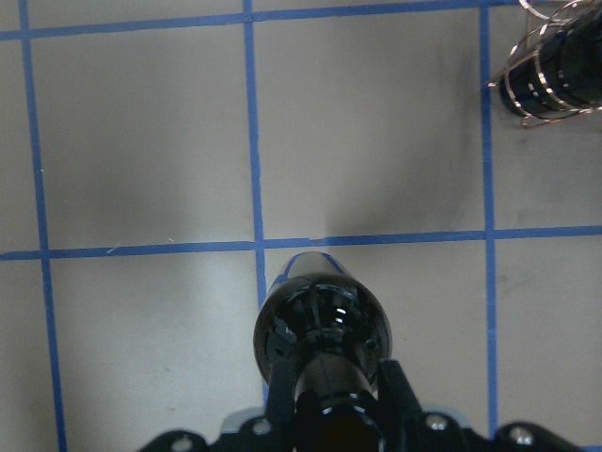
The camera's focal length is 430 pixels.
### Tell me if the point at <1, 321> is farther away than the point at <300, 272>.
yes

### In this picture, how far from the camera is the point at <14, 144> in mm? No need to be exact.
476 millimeters

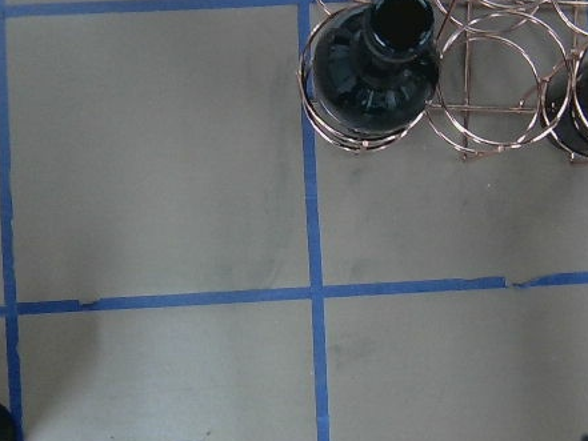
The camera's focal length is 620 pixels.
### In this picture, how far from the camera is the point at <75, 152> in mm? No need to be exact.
508 millimeters

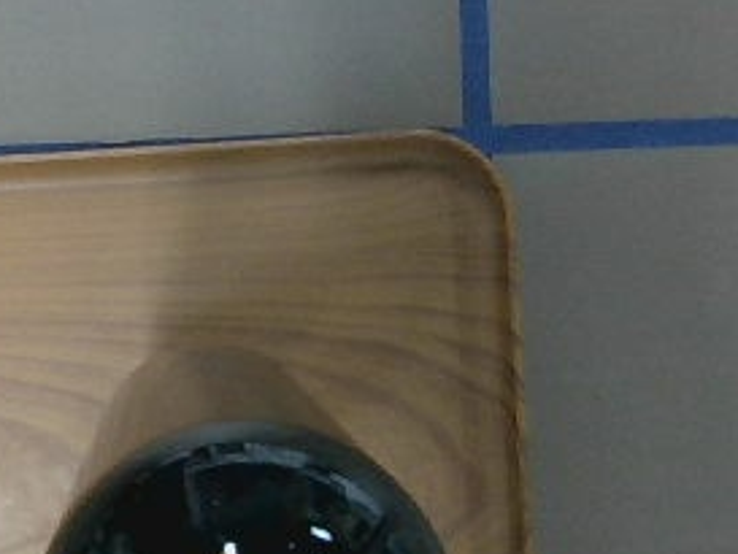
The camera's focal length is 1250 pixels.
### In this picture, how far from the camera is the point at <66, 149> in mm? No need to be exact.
444 millimeters

